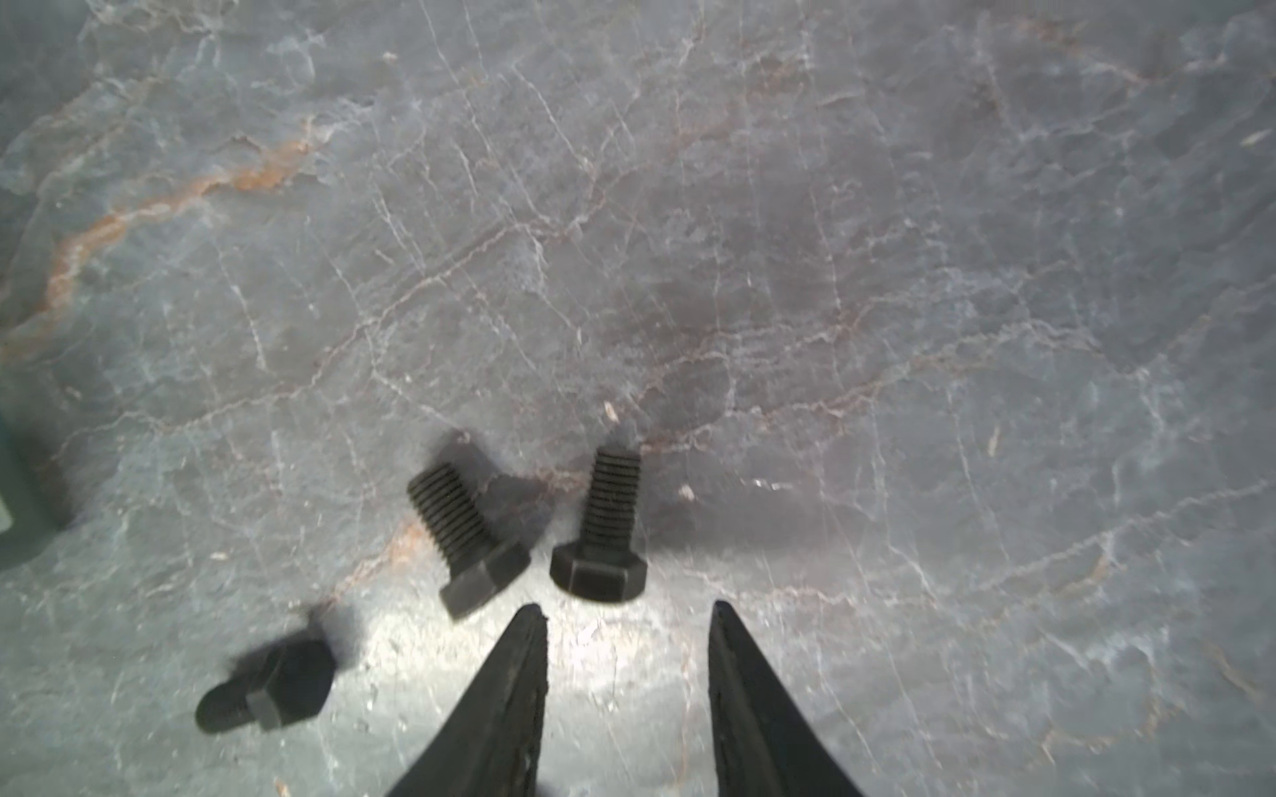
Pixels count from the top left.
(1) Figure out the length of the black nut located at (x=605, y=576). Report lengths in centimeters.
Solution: Approx. 2.3 cm
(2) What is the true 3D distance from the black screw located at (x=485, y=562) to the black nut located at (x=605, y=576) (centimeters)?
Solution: Approx. 2.8 cm
